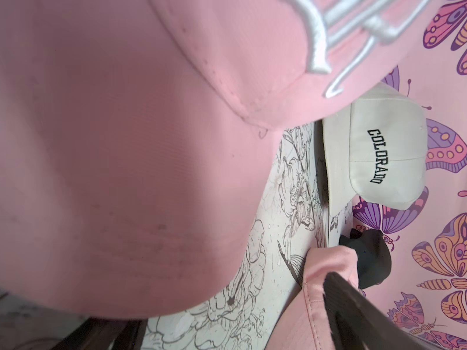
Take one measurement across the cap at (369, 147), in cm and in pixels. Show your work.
True size ≈ 14.0 cm
Edges: (325, 151), (426, 143)
Size in the image = sqrt((426 - 325)^2 + (151 - 143)^2) = 101 px
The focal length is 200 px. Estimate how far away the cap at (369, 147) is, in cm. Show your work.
Depth = focal length * true size / size in the image = 200 * 14.0 / 101 = 27.7 cm
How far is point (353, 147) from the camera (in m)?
0.29
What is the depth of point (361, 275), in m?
0.41
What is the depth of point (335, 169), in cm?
27.7
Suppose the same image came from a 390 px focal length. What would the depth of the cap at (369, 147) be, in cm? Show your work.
Depth = focal length * true size / size in the image = 390 * 14.0 / 101 = 54.1 cm
